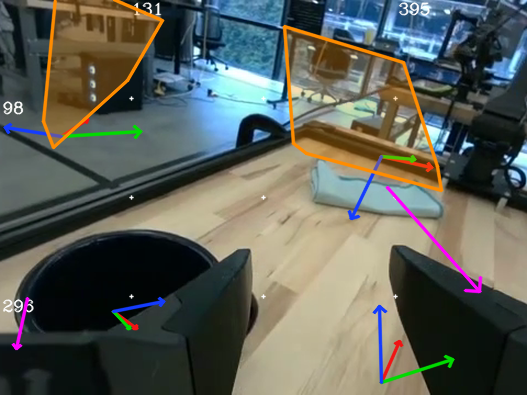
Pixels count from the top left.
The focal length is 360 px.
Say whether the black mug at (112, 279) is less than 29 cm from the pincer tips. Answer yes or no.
Yes.
